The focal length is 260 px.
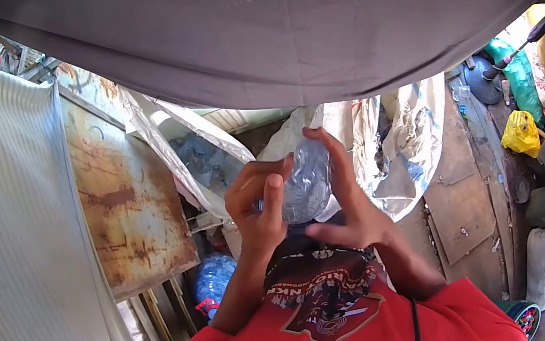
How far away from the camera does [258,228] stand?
28.3 cm

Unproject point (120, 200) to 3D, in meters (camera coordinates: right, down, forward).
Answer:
(-0.536, 0.116, 0.810)

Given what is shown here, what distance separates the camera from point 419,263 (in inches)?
13.00

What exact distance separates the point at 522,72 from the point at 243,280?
2253 millimetres

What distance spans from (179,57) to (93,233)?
54.1cm

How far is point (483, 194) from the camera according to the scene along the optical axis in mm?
1325

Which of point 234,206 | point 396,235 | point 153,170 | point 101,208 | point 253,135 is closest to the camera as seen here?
point 234,206

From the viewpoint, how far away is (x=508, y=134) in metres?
1.294

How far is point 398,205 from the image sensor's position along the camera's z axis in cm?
117.0

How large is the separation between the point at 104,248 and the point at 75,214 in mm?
204

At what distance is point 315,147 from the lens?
27.4 cm

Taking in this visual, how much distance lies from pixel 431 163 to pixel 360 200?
1.170 meters

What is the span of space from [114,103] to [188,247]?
0.751m

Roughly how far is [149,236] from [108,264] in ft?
0.984

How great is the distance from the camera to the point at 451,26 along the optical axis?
0.611 meters

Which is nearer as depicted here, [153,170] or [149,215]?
[149,215]

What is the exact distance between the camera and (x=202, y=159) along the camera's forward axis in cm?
121.8

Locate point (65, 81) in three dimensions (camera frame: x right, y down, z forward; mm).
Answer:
(-677, -262, 614)

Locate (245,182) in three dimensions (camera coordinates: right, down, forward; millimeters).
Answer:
(-30, 13, 290)

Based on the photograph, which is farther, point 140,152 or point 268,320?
point 140,152

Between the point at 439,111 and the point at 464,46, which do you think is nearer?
the point at 464,46

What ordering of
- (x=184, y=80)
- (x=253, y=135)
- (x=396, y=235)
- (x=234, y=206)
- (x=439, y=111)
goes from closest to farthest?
1. (x=234, y=206)
2. (x=396, y=235)
3. (x=184, y=80)
4. (x=439, y=111)
5. (x=253, y=135)

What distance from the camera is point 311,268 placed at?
48.4 centimetres
